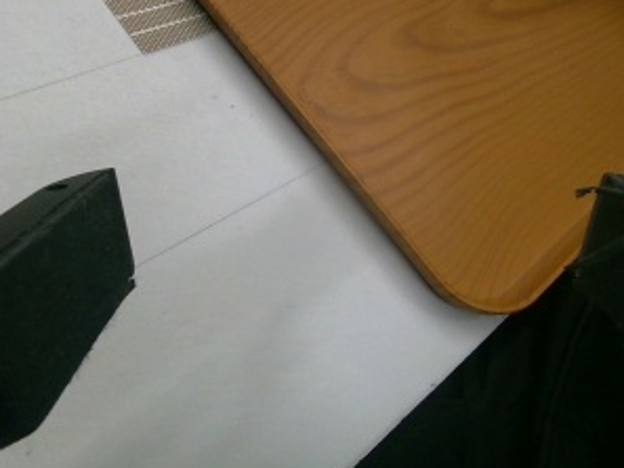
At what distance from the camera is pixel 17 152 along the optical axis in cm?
18.2

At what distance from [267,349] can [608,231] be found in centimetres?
12.5

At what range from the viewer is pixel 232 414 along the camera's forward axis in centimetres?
16.1

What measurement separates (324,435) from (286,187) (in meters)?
0.10

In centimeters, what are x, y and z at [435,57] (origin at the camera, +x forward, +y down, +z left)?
(26.0, -10.2, -7.2)

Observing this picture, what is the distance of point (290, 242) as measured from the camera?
19.5 centimetres

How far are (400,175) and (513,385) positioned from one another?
4.20 inches

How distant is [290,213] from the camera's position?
20.1 centimetres

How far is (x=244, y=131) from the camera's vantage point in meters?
0.21

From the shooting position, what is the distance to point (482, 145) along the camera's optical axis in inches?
9.49

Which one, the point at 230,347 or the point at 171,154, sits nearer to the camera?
the point at 230,347

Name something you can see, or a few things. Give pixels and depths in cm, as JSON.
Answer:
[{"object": "wooden tray", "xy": [465, 112], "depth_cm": 24.8}]

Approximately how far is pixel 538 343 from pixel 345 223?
10.3 centimetres

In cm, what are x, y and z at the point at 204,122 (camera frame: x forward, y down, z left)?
(20.9, -5.1, 4.9)

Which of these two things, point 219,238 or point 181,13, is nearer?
point 219,238

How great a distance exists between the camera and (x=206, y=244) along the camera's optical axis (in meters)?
0.18

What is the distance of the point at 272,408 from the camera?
0.17m

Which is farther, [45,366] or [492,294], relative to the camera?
[492,294]
